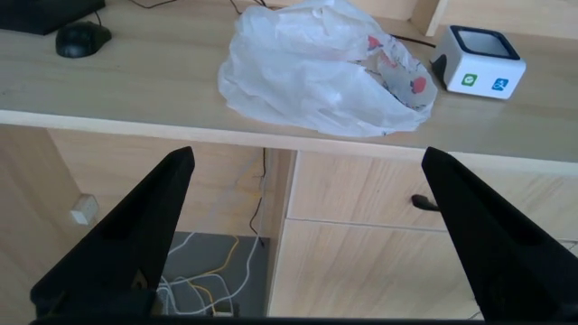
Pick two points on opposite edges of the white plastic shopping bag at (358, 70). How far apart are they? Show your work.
Actual span ≈ 27.5 cm
Opposite edges: (229, 47), (435, 85)
Span in pixels = √((435 − 229)² + (85 − 47)²) = 209 px
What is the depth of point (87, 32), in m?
0.439
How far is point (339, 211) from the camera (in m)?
0.436
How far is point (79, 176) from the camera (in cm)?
106.9
